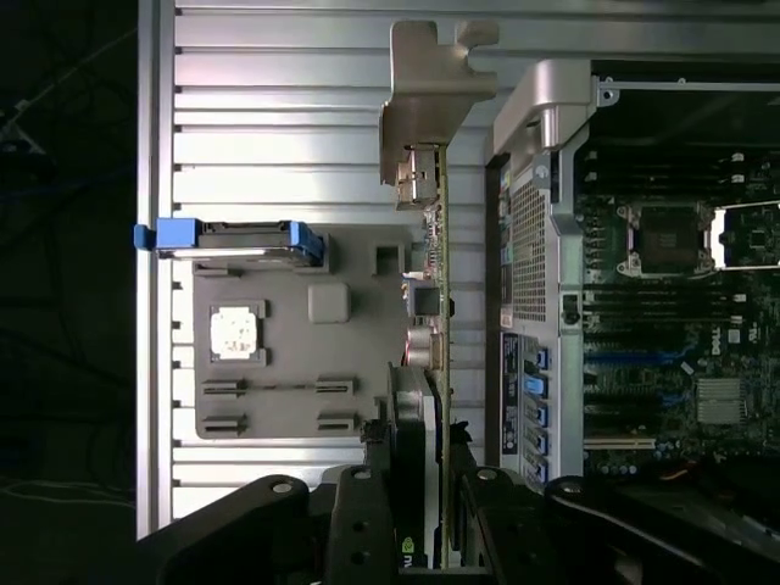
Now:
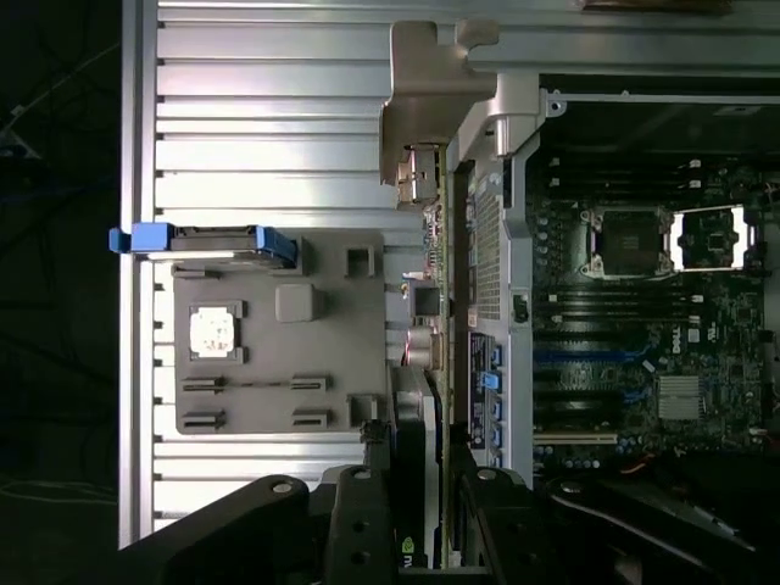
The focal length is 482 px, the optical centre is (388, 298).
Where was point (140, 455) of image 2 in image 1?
[159, 460]
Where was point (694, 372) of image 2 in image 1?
[734, 374]
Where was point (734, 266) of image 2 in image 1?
[777, 264]
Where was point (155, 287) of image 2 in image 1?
[173, 285]
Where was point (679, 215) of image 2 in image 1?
[721, 211]
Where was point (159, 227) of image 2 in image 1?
[185, 222]
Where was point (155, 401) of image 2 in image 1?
[173, 404]
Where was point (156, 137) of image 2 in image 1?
[174, 129]
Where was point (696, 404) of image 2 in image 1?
[737, 407]
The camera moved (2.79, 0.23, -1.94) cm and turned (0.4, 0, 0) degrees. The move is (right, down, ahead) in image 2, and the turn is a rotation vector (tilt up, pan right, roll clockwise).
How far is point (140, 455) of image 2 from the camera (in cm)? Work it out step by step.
In image 1: (159, 460)
Lens distortion: small
Without the rotation = (159, 460) rotated by (-0.4, 0, 0) degrees = (158, 464)
Parallax in x = 158 - 140 = 18 px
Pixels from centre = 158 - 388 = -230 px
Depth = (focal length · move right - pixels from centre · move ahead) / parallax = (482 · 2.79 - (-230) · (-1.94)) / 18 = (1344.78 - 446.2) / 18 = 898.58 / 18 = 49.9 cm
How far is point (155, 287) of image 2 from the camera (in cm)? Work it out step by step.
In image 1: (173, 285)
Lens distortion: small
Without the rotation = (173, 285) rotated by (-0.4, 0, 0) degrees = (173, 288)
Parallax in x = 173 - 155 = 18 px
Pixels from centre = 173 - 388 = -215 px
Depth = (focal length · move right - pixels from centre · move ahead) / parallax = (482 · 2.79 - (-215) · (-1.94)) / 18 = (1344.78 - 417.1) / 18 = 927.68 / 18 = 51.5 cm
